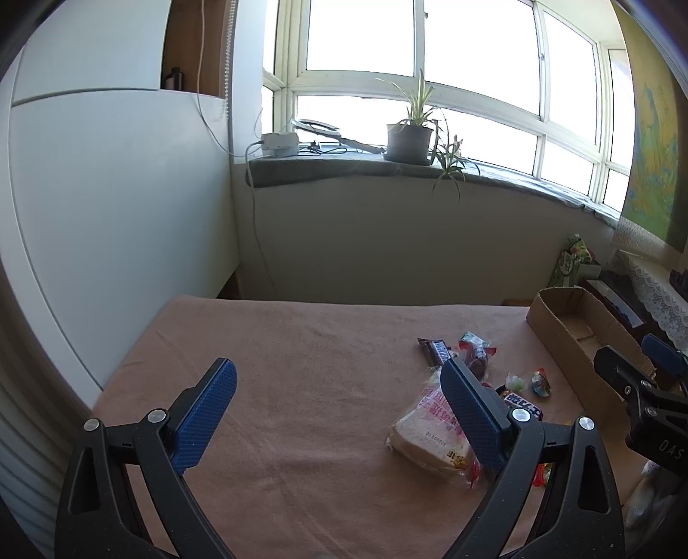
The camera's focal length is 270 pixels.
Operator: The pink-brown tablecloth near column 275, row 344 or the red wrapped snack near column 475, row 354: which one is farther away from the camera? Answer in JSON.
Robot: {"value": "pink-brown tablecloth"}
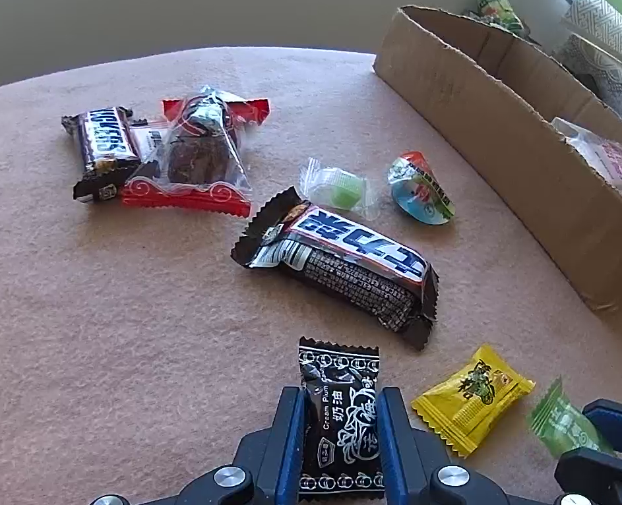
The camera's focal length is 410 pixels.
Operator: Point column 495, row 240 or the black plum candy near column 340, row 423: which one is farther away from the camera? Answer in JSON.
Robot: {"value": "point column 495, row 240"}
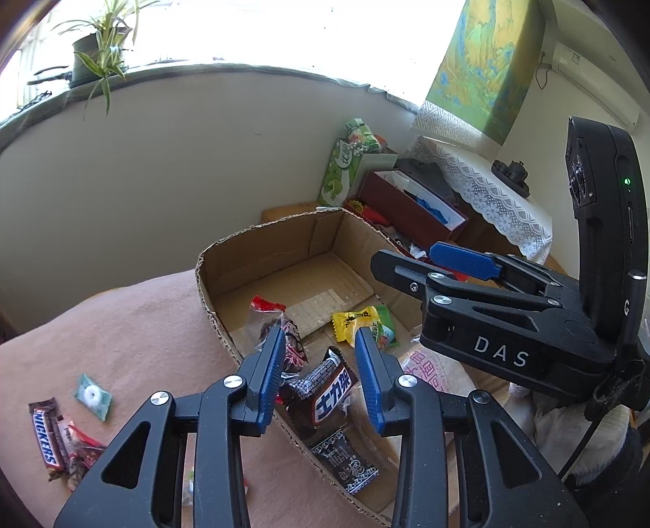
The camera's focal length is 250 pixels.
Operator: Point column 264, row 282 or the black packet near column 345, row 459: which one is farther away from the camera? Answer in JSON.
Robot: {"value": "point column 264, row 282"}
